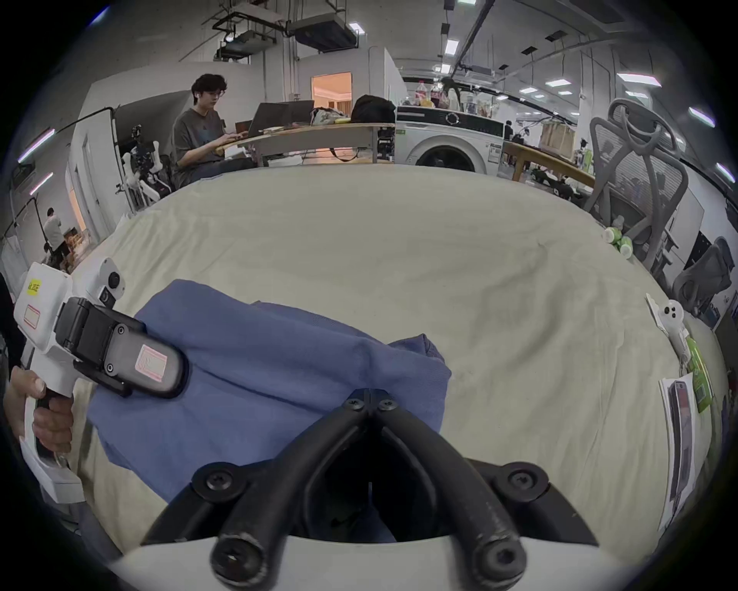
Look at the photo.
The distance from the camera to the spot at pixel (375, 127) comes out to 81.7 cm.
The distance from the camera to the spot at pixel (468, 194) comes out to 43.2 cm.
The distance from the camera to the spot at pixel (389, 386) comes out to 11.1 cm.
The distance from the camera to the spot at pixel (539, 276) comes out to 21.3 cm.
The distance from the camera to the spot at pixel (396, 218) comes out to 31.1 cm.
